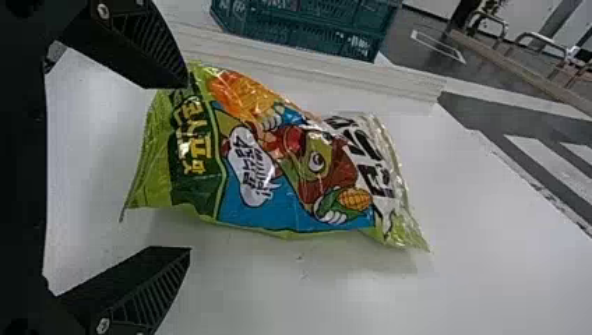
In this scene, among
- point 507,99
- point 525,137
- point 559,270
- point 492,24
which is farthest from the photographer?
point 492,24

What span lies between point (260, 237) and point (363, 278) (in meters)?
0.081

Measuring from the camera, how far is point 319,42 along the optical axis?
0.541 metres

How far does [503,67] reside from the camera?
20.016 ft

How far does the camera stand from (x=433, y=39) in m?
6.252

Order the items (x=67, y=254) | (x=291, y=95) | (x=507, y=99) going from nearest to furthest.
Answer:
1. (x=67, y=254)
2. (x=291, y=95)
3. (x=507, y=99)

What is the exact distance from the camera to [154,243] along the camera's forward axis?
0.195 metres

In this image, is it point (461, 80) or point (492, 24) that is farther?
point (492, 24)

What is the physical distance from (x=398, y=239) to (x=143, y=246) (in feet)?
0.604

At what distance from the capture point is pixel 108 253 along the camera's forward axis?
183 millimetres

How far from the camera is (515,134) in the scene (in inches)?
120.21

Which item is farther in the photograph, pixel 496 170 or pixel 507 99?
pixel 507 99

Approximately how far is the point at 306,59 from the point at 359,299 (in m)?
0.372

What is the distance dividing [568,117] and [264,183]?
5809 mm

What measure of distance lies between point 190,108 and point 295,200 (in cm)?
9.5

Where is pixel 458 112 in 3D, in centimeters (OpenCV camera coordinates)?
(159.6, -54.5, 305.2)

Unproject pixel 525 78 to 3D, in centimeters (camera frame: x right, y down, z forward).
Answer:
(429.6, -167.1, 574.1)

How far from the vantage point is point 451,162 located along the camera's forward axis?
41.3 cm

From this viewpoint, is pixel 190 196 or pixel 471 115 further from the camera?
pixel 471 115

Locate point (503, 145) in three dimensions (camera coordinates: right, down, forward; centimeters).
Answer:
(182.2, -18.3, 270.9)

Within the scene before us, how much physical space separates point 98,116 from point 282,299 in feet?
0.761

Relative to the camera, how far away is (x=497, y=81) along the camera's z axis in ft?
16.127

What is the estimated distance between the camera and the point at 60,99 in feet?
0.905
